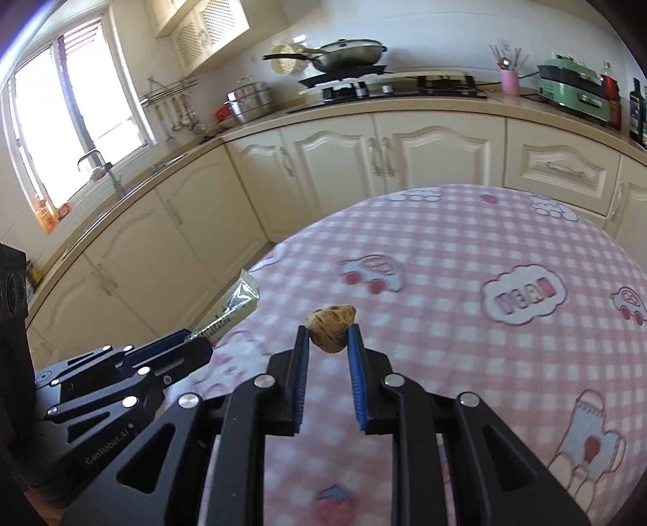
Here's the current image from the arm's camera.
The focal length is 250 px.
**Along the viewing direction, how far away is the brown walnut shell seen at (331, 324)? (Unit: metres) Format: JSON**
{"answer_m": 0.127}

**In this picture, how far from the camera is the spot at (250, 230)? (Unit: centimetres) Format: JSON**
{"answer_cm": 140.4}

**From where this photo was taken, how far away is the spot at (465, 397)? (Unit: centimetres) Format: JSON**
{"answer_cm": 6.7}

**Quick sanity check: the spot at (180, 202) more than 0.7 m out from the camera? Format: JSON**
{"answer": true}

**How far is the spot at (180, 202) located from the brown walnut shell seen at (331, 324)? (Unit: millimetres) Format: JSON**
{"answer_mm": 1155}

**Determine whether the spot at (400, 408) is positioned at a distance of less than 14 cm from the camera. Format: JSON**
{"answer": true}

